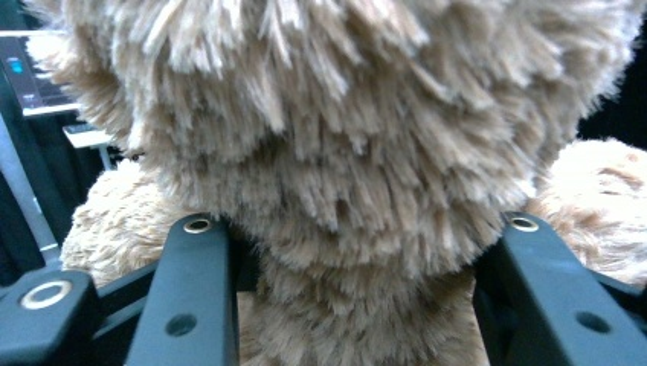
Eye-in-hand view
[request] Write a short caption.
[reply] Fluffy tan plush toy between gripper fingers
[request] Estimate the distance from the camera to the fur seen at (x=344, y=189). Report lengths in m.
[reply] 0.058 m
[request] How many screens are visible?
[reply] One
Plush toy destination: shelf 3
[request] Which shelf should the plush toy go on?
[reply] Shelf 3
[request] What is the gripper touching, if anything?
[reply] A fluffy tan plush toy
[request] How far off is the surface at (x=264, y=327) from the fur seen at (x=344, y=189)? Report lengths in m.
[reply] 0.048 m
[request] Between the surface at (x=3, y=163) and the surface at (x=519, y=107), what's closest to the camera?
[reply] the surface at (x=519, y=107)
